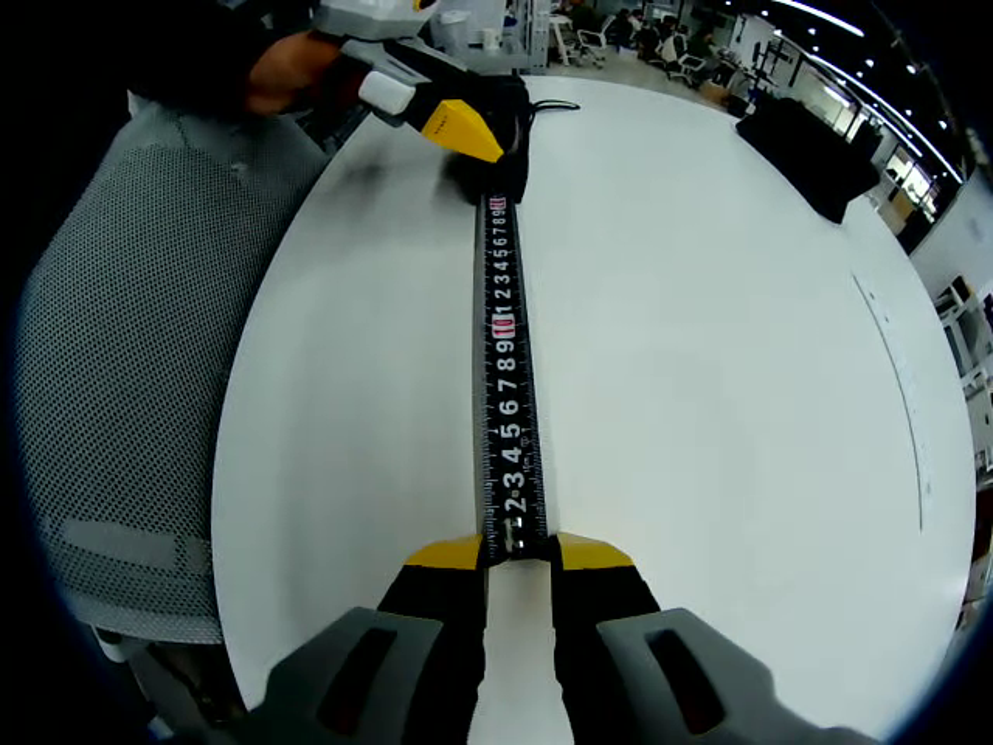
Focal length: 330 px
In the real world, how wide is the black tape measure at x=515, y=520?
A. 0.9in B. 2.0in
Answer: A.
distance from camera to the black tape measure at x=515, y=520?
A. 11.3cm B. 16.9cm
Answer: A.
